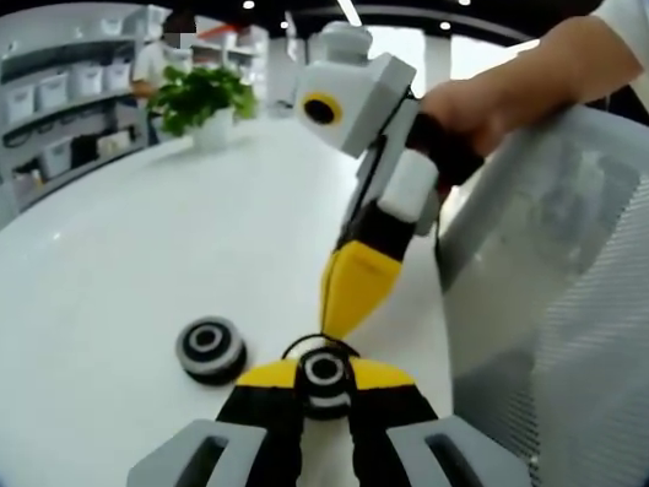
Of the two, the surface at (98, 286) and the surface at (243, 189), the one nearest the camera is the surface at (98, 286).
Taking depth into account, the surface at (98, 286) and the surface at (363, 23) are 571.9 cm apart.
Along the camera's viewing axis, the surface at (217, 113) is 67.3 cm out.
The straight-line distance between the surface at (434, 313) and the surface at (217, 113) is 78.1 cm.
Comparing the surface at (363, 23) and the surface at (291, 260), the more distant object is the surface at (363, 23).
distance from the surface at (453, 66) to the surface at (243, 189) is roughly 551.1 cm
